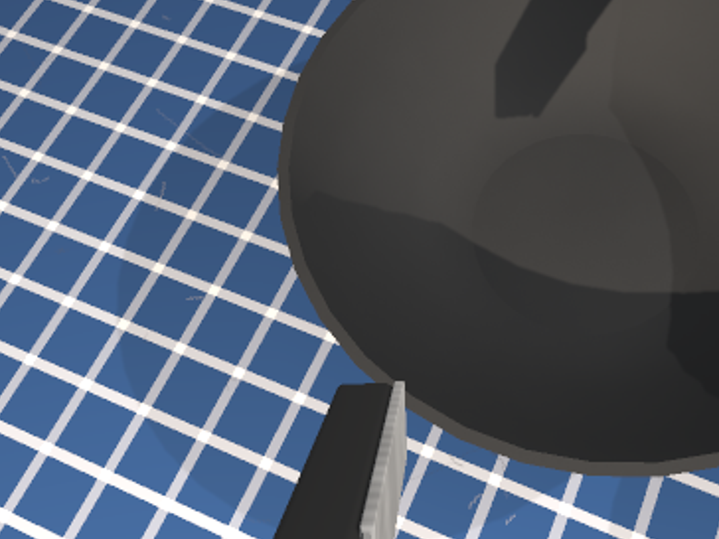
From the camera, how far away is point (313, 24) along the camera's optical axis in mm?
277

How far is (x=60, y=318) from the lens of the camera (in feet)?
0.795

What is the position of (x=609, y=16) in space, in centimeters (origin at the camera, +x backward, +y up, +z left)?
(-22.6, 8.1, -8.0)

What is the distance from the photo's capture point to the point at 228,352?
22.7 cm

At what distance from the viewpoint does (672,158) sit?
0.731 ft

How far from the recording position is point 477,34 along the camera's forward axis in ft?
0.753

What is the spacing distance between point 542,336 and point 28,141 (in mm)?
192

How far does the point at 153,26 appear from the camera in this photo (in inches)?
11.35

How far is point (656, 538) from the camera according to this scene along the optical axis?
0.181 meters

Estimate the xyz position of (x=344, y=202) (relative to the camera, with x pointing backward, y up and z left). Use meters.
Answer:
(-0.207, 0.019, 0.004)

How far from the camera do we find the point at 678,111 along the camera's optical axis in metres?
0.224

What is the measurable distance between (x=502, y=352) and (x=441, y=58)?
0.095 m

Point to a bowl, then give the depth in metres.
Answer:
(611, 186), 0.223 metres
